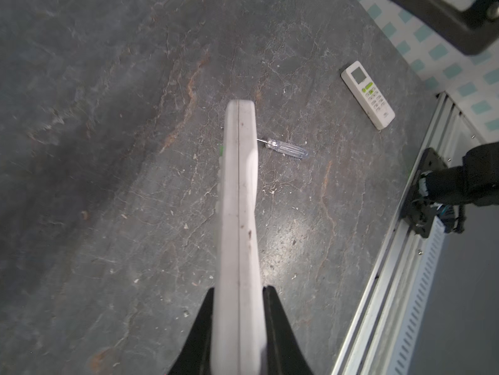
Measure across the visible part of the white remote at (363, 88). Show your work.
True size: about 13.8 cm
Edges: (348, 66), (388, 124)
Size in pixels = sqrt((388 - 348)^2 + (124 - 66)^2) = 70 px
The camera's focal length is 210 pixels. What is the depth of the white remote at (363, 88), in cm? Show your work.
Distance from the camera = focal length * true size / size in pixels = 210 * 13.8 / 70 = 41.4 cm
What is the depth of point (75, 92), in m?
0.26
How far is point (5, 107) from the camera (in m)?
0.23
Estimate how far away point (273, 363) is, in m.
0.06
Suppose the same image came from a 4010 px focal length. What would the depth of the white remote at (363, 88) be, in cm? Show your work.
Distance from the camera = focal length * true size / size in pixels = 4010 * 13.8 / 70 = 790.5 cm
